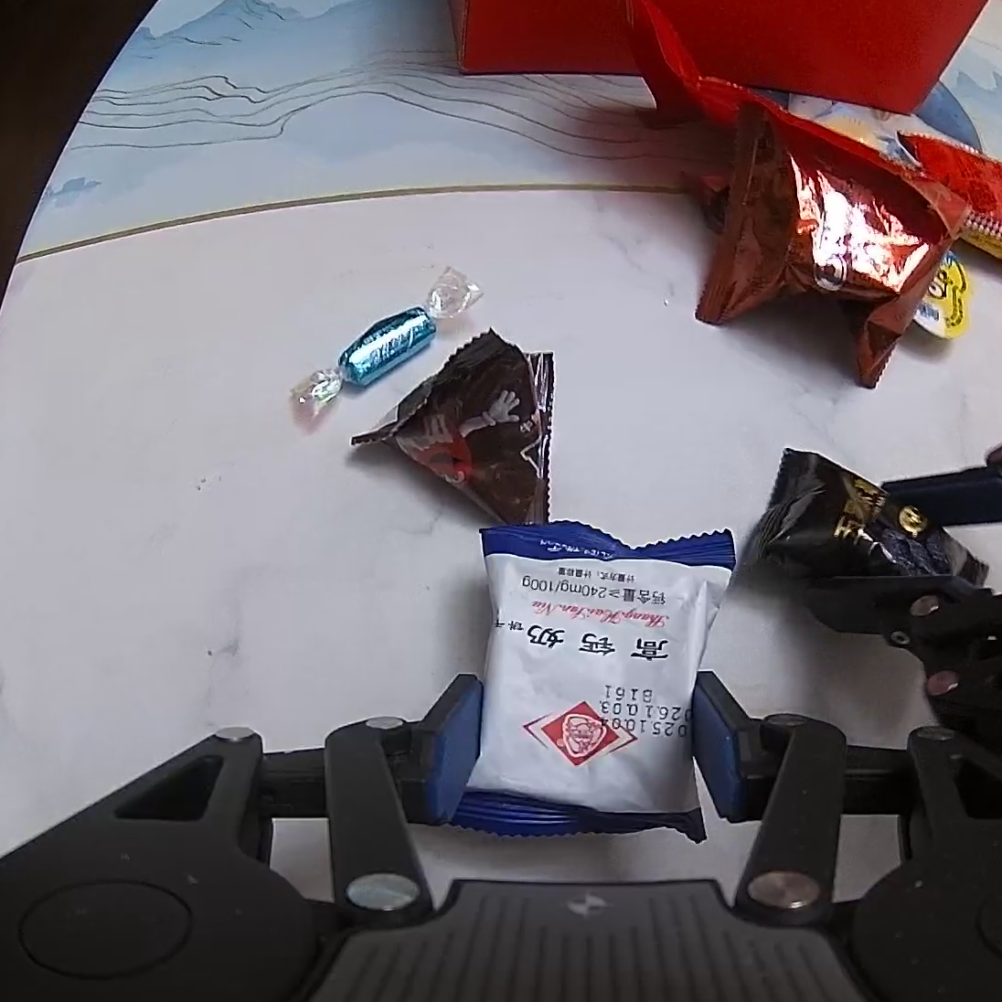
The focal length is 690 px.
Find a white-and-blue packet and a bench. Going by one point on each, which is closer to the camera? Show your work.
White-and-blue packet: at (593, 677), depth ~ 15.0 cm
Bench: at (164, 485), depth ~ 19.6 cm
Depths: 15.0 < 19.6
Answer: white-and-blue packet
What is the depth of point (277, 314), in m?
0.223
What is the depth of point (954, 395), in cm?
26.7
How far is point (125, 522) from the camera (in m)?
0.189
